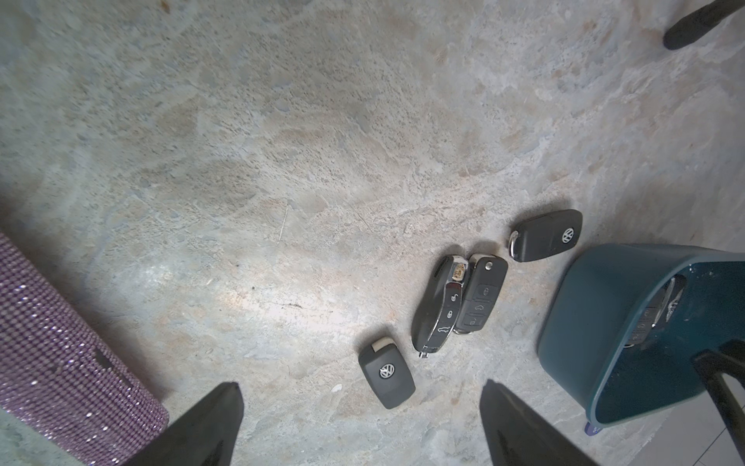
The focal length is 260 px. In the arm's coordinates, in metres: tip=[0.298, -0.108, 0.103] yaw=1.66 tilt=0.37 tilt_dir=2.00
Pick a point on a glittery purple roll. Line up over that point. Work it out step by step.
Glittery purple roll: pixel (71, 390)
Going straight down, the gripper lands at: (316, 278)
Offset right in the picture: about -0.120 m
Offset up in the picture: about -0.019 m
Picture right, in the arm's axes = (cos(yaw), sin(yaw)) = (cos(1.66), sin(1.66)) = (-0.089, 0.996)
Picture up, in the arm's axes = (-sin(yaw), cos(yaw)) = (-0.996, -0.089)
Move = offset right * picture right + offset up * picture up = -0.120 * (-0.089, 0.996) + (-0.019) * (-0.996, -0.089) = (0.030, -0.118) m
New position = tip + move = (0.298, -0.108) + (0.030, -0.118) = (0.328, -0.226) m
Length of the move = sqrt(0.030^2 + (-0.118)^2) = 0.122 m
Lined up before moving (within 0.02 m)? 0.122 >= 0.02, so no
